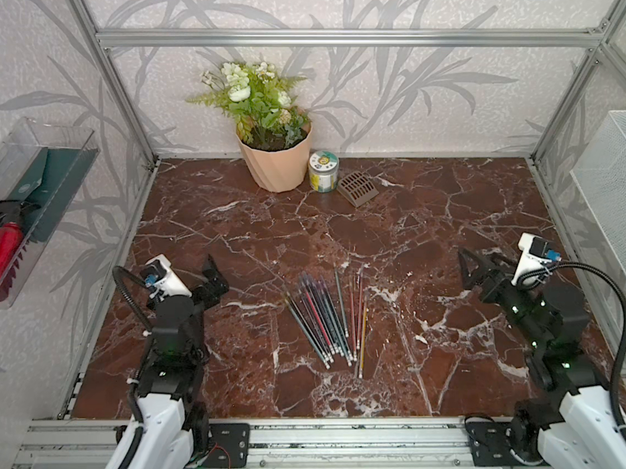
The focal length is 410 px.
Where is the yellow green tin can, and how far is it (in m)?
(323, 165), 1.096 m
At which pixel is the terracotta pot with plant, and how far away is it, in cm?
(274, 134), 106.2 cm
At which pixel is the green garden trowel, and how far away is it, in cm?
(52, 180), 75.1 cm
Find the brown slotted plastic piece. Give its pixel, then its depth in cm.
(355, 188), 112.9 cm
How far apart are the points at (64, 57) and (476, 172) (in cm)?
108.5
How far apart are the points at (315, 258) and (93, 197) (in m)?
0.560
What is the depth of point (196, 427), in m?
0.655
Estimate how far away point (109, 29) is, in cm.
95.4
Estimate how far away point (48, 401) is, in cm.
83.2
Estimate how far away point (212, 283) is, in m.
0.755
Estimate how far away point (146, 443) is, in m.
0.521
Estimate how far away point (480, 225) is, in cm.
107.9
